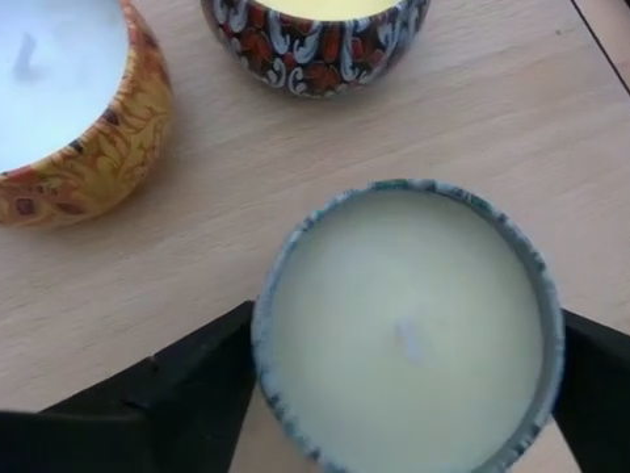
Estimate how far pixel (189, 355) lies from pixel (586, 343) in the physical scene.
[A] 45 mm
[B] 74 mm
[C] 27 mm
B
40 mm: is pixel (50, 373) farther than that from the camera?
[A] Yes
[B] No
A
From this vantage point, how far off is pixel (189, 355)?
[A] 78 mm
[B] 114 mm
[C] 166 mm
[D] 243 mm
A
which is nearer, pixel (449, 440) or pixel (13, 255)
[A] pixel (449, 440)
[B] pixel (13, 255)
A
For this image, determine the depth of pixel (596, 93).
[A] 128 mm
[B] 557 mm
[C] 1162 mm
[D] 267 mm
A
